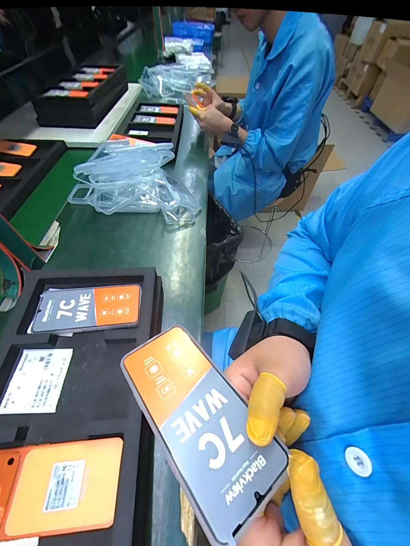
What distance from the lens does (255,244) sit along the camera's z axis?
65.68 inches

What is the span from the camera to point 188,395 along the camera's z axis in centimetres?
20.5

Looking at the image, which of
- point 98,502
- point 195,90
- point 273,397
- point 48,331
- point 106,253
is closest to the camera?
point 273,397

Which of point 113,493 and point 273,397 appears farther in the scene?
point 113,493

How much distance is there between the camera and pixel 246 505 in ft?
0.50

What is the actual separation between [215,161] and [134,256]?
3.168 feet

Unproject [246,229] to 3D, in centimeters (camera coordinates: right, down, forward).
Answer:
(34.3, -35.8, 180.8)

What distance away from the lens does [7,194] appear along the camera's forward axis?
0.62 meters

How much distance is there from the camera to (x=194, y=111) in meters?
0.81

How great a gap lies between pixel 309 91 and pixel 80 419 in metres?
1.01

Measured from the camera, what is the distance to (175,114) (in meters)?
1.00

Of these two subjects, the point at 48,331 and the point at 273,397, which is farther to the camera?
the point at 48,331

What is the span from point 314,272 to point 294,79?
73.8cm

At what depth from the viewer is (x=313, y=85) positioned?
0.69 m

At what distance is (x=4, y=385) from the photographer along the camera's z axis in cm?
31.1

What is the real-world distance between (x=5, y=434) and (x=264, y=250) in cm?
154.0

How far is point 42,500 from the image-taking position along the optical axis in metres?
0.24

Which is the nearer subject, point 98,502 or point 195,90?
point 98,502

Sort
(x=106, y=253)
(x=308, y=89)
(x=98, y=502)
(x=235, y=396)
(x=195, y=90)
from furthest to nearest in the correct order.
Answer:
(x=195, y=90) > (x=308, y=89) > (x=106, y=253) > (x=98, y=502) > (x=235, y=396)

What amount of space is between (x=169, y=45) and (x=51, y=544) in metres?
2.63

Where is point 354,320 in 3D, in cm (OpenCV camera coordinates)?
(14.2, 4.5, 20.9)

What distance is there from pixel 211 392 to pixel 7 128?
1.21m

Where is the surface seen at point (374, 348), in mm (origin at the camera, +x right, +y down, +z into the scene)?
(149, 67, 194)
